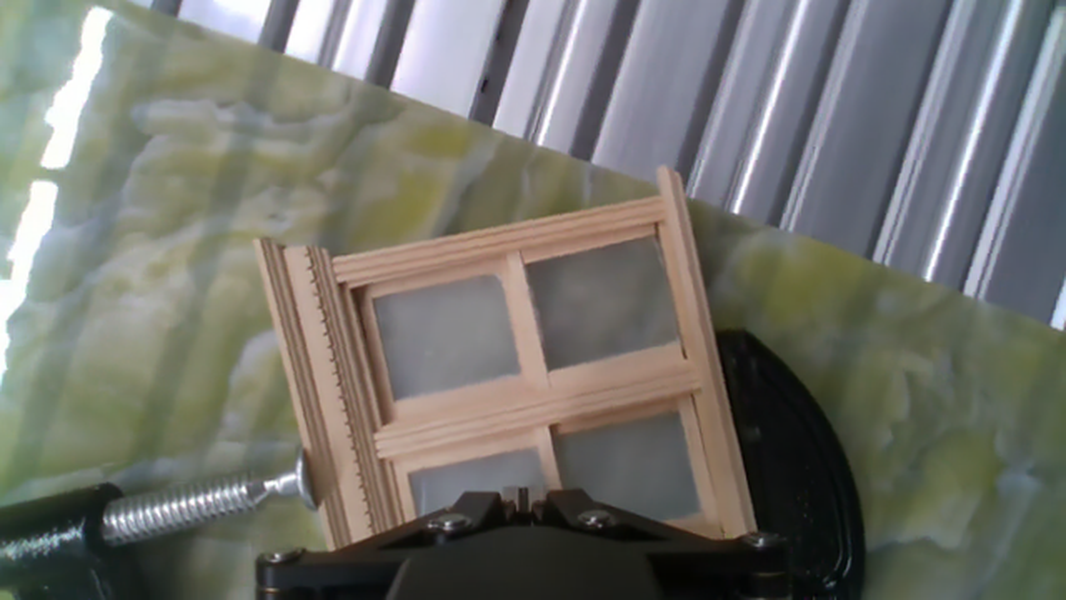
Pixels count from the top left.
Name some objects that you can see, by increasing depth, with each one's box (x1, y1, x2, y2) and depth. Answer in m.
- black clamp with screw: [0, 452, 315, 600]; 0.249 m
- black plastic base: [716, 332, 864, 598]; 0.269 m
- miniature wooden window: [258, 170, 755, 548]; 0.279 m

